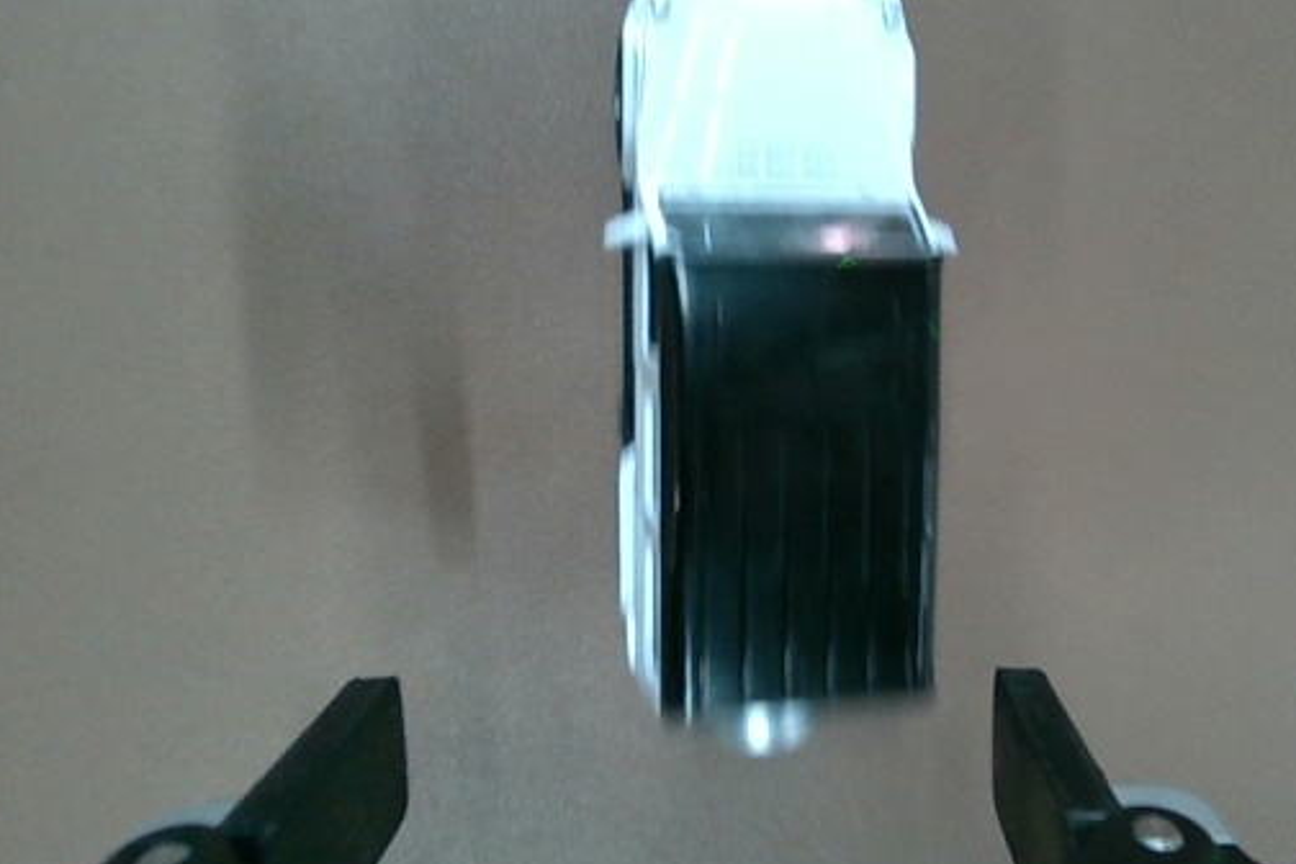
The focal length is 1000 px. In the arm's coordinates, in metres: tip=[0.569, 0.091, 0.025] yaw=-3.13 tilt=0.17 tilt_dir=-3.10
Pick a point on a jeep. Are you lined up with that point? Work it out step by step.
Jeep: pixel (772, 358)
Spot straight below the gripper: (687, 624)
Gap right in the image ≈ 0.008 m
Gap up in the image ≈ 0.059 m
Image right, in the arm's axes = (cos(yaw), sin(yaw)) = (cos(-3.13), sin(-3.13)) = (-1.000, -0.012)
Image up, in the arm's axes = (-sin(yaw), cos(yaw)) = (0.012, -1.000)
Move = gap right × image right + gap up × image up = 0.008 × (-1.000, -0.012) + 0.059 × (0.012, -1.000) = (-0.007, -0.059) m
Goal = tip + move = (0.569, 0.091) + (-0.007, -0.059) = (0.562, 0.032) m
Length of the move = √((-0.007)² + (-0.059)²) = 0.059 m
Lined up (within 0.02 m)? 0.059 ≥ 0.02, so no
